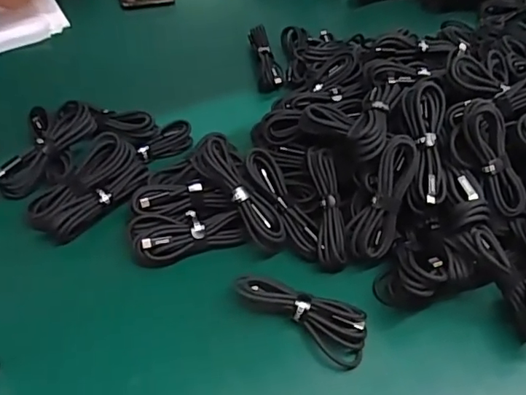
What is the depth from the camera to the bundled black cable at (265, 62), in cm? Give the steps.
Opposite edges: (259, 25), (273, 91)
Actual size across the line of sight ≈ 8.3 cm
Apparent size = √((273 − 259)² + (91 − 25)²) = 67 px
Focal length ≈ 520 px
Depth = focal length × actual size ÷ apparent size = 520 × 8.3 ÷ 67 = 64.4 cm
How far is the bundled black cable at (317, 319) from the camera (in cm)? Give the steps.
Opposite edges: (236, 279), (360, 363)
Actual size across the line of sight ≈ 12.2 cm
Apparent size = √((360 − 236)² + (363 − 279)²) = 150 px
Depth = focal length × actual size ÷ apparent size = 520 × 12.2 ÷ 150 = 42.3 cm
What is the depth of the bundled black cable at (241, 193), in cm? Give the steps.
Opposite edges: (201, 138), (279, 250)
Actual size across the line of sight ≈ 12.1 cm
Apparent size = √((279 − 201)² + (250 − 138)²) = 136 px
Depth = focal length × actual size ÷ apparent size = 520 × 12.1 ÷ 136 = 46.3 cm
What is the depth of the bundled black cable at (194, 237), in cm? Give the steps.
Opposite edges: (130, 243), (245, 231)
Actual size across the line of sight ≈ 10.3 cm
Apparent size = √((245 − 130)² + (243 − 231)²) = 116 px
Depth = focal length × actual size ÷ apparent size = 520 × 10.3 ÷ 116 = 46.2 cm
